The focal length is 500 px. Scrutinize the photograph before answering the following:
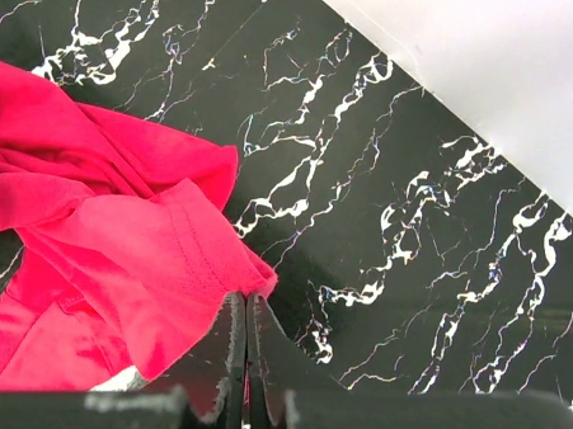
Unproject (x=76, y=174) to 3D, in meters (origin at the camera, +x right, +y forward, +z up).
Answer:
(-0.169, 0.390, 0.032)

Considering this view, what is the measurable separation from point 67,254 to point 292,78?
0.27 m

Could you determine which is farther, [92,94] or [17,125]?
[92,94]

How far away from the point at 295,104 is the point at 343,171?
0.08 m

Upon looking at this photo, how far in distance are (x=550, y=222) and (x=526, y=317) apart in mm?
105

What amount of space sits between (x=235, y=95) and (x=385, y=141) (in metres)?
0.15

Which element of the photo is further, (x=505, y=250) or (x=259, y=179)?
(x=505, y=250)

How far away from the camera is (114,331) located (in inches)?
15.65

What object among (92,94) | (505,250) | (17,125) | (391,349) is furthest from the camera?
(505,250)

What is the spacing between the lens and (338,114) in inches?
19.67

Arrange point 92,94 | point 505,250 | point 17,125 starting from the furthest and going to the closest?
point 505,250
point 92,94
point 17,125

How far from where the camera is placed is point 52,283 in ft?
1.29

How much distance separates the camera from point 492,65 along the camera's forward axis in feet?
1.48

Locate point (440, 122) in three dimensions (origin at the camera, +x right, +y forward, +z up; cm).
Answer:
(15.6, 52.6, 9.4)

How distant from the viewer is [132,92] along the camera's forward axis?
0.45m

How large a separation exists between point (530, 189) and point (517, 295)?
0.368ft

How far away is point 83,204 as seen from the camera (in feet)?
1.01

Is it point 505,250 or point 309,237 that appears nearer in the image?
point 309,237

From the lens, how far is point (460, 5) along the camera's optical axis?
0.42m

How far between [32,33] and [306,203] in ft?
0.97

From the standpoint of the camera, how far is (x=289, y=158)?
0.48 meters

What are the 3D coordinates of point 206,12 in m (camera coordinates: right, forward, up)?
(-0.078, 0.482, 0.195)

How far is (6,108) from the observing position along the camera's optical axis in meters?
0.38
